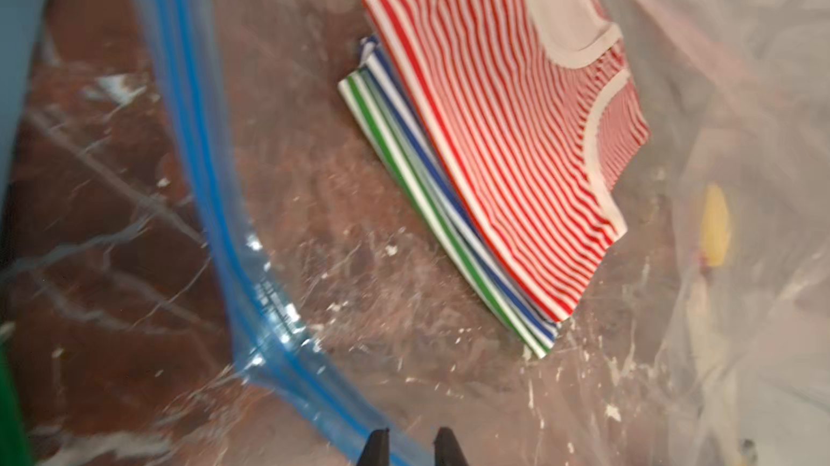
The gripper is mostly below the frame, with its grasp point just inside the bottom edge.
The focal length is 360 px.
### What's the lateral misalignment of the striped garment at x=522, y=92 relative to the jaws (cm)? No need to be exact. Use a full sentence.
Seen from the wrist camera, the striped garment at x=522, y=92 is offset from the fingertips by 7cm to the right.

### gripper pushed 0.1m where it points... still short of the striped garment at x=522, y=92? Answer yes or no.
yes

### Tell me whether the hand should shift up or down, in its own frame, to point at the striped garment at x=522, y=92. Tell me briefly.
It's up in the gripper's frame.

